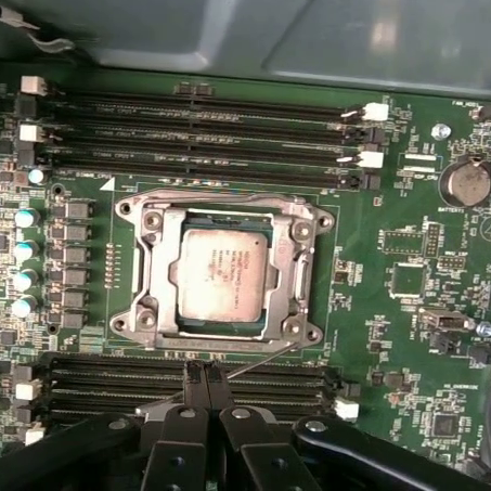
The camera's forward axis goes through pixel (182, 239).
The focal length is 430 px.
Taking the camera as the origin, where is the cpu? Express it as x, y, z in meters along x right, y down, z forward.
[0.020, 0.016, 0.203]
